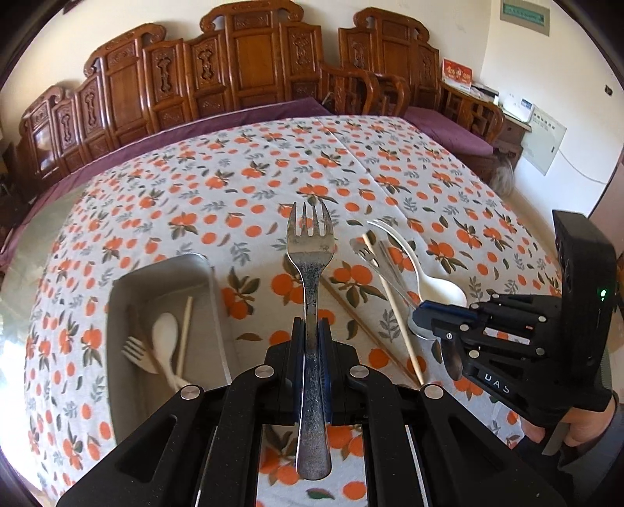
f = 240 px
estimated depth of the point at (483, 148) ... 33 in
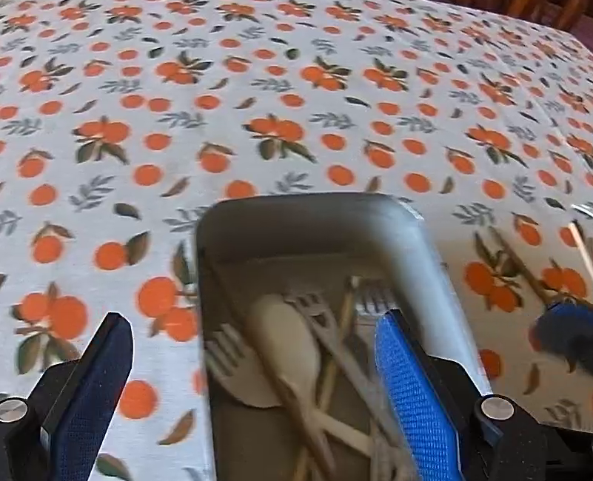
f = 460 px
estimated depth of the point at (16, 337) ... 8 in
